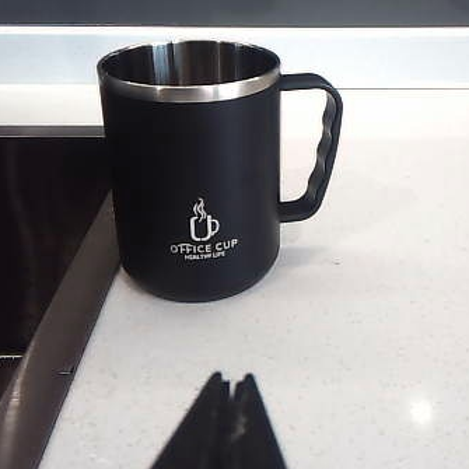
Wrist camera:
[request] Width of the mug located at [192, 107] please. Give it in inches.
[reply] I'd estimate 4.4 inches.
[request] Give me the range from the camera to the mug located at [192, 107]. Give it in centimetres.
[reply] Depth: 26.4 centimetres.
